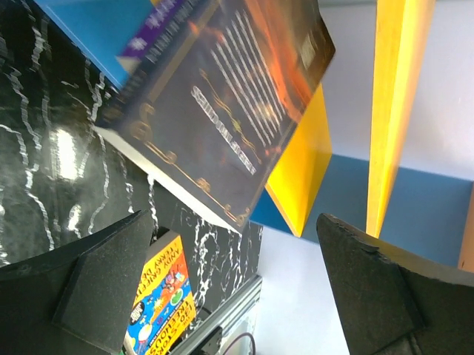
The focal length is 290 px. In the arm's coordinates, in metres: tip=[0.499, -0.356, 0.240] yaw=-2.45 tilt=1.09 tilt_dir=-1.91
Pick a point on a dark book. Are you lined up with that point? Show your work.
Dark book: pixel (222, 96)
Spot straight below the gripper: (23, 149)
Offset right in the image ≈ 0.041 m
Offset up in the image ≈ 0.054 m
Image right, in the arm's axes = (cos(yaw), sin(yaw)) = (cos(-2.45), sin(-2.45)) = (-0.770, -0.638)
Image up, in the arm's axes = (-sin(yaw), cos(yaw)) = (0.638, -0.770)
Move = offset right × image right + offset up × image up = 0.041 × (-0.770, -0.638) + 0.054 × (0.638, -0.770) = (0.003, -0.068) m
Target = tip + move = (0.499, -0.356) + (0.003, -0.068) = (0.502, -0.424) m
Distance to move = √(0.003² + (-0.068)²) = 0.068 m
Lined up (within 0.02 m)? 0.068 ≥ 0.02, so no
